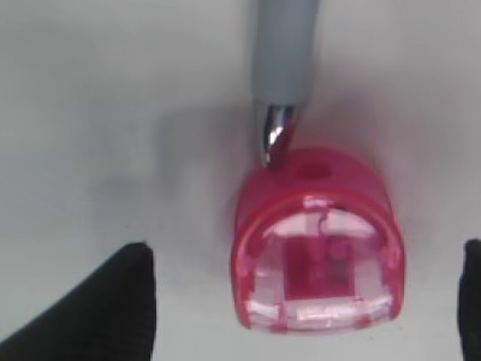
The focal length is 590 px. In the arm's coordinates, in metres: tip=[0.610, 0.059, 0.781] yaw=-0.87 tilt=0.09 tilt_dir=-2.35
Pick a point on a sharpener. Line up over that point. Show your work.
Sharpener: at (318, 250)
Going straight down, the gripper lands at: (308, 284)
Error right in the picture ≈ 0.002 m
Error up in the picture ≈ 0.009 m
Picture right, in the arm's axes = (cos(yaw), sin(yaw)) = (cos(-0.87), sin(-0.87)) = (0.645, -0.764)
Picture up, in the arm's axes = (-sin(yaw), cos(yaw)) = (0.764, 0.645)
Move = error right × picture right + error up × picture up = 0.002 × (0.645, -0.764) + 0.009 × (0.764, 0.645) = (0.008, 0.004) m
New position = tip + move = (0.610, 0.059) + (0.008, 0.004) = (0.618, 0.063) m
Length of the move = √(0.008² + 0.004²) = 0.009 m
Lined up to begin with (within 0.02 m)? 0.009 < 0.02, so yes
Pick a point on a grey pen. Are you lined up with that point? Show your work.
Grey pen: at (291, 5)
Going straight down, the gripper lands at: (308, 284)
Error right in the picture ≈ -0.004 m
Error up in the picture ≈ 0.056 m
Picture right, in the arm's axes = (cos(yaw), sin(yaw)) = (cos(-0.87), sin(-0.87)) = (0.645, -0.764)
Picture up, in the arm's axes = (-sin(yaw), cos(yaw)) = (0.764, 0.645)
Move = error right × picture right + error up × picture up = -0.004 × (0.645, -0.764) + 0.056 × (0.764, 0.645) = (0.040, 0.039) m
New position = tip + move = (0.610, 0.059) + (0.040, 0.039) = (0.650, 0.098) m
Length of the move = √(0.040² + 0.039²) = 0.056 m
Lined up (within 0.02 m)? 0.056 ≥ 0.02, so no
